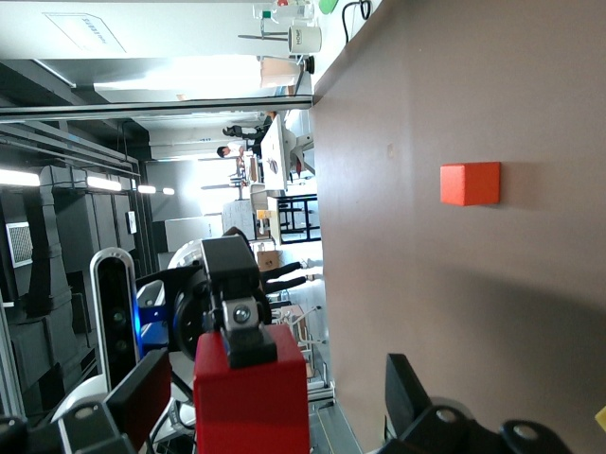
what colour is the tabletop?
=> brown
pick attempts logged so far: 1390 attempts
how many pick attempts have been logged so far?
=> 1390 pick attempts have been logged so far.
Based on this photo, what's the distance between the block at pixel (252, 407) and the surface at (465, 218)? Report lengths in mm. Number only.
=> 440
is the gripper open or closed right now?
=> it's open
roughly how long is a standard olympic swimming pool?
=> an olympic swimming pool is 50 metres long.
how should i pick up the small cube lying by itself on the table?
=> grip it gently by opposite sides
